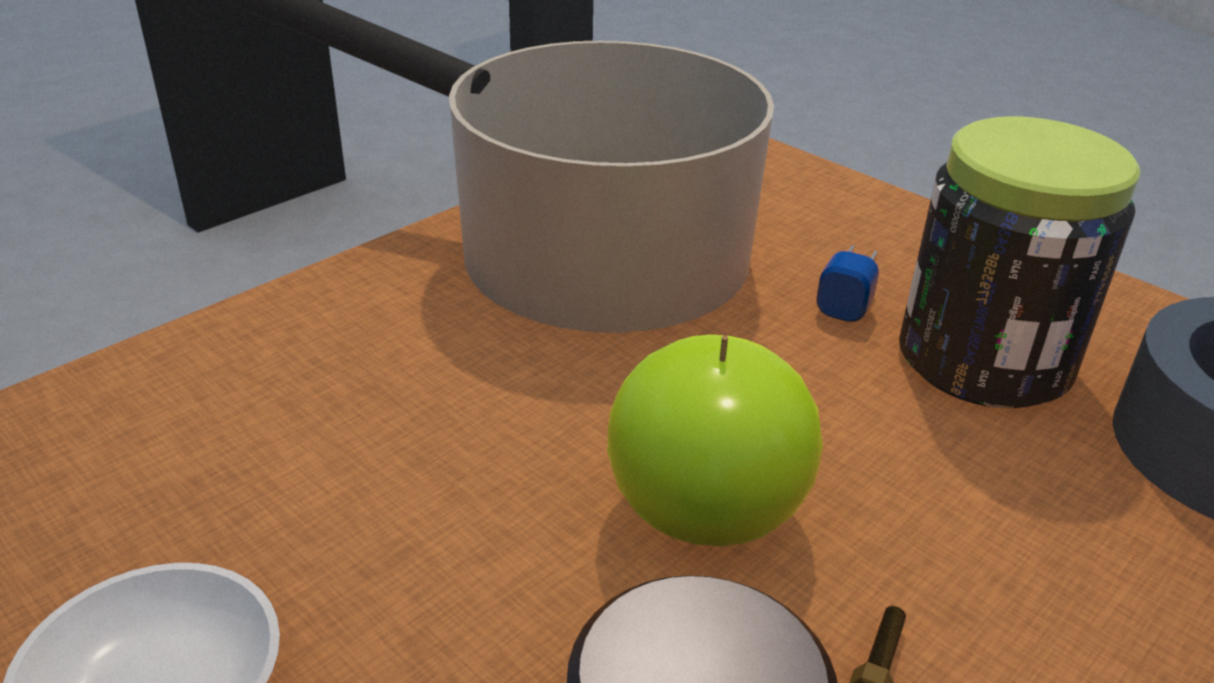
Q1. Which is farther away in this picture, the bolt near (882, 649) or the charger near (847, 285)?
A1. The charger lies farther out.

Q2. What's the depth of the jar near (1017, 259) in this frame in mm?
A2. It's roughly 441 mm from the lens.

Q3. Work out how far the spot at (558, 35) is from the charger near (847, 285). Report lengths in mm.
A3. I'd say 2109 mm.

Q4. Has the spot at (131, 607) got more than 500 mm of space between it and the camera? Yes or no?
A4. no

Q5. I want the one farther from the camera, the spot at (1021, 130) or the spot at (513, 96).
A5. The spot at (513, 96) is deeper.

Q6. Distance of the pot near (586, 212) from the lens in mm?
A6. Approximately 494 mm.

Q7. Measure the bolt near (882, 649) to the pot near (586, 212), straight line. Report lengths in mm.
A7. Best guess: 238 mm.

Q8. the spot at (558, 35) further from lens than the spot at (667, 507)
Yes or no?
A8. yes

